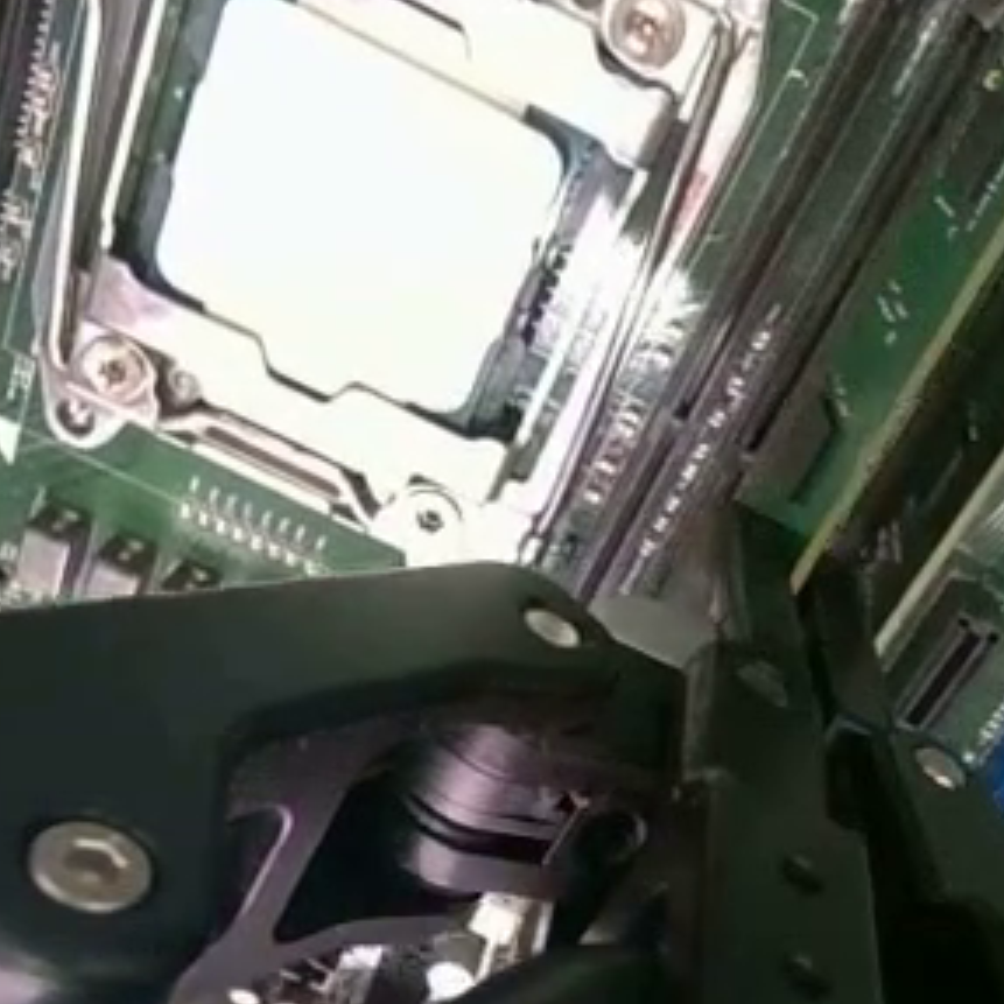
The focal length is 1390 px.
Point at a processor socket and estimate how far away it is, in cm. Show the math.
Pixel: (411, 120)
Endpoints: (63, 150), (690, 239)
Span in the image = √((690 − 63)² + (239 − 150)²) = 633 px
Actual span ≈ 7.8 cm
Distance from the camera = focal length × actual span / span in the image = 1390 × 7.8 / 633 = 17.1 cm
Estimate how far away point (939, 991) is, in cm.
10.2
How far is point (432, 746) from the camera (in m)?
0.107
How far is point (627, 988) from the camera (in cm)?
8.5
